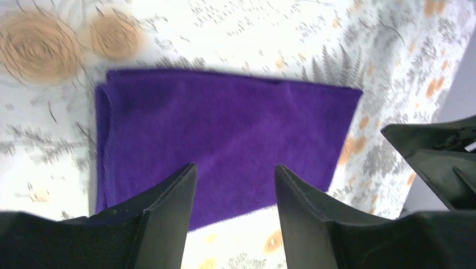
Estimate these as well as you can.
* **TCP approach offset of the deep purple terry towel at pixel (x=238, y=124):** 74 mm
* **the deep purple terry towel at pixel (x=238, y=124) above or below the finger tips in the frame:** above
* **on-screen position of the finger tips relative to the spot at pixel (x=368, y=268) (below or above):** above
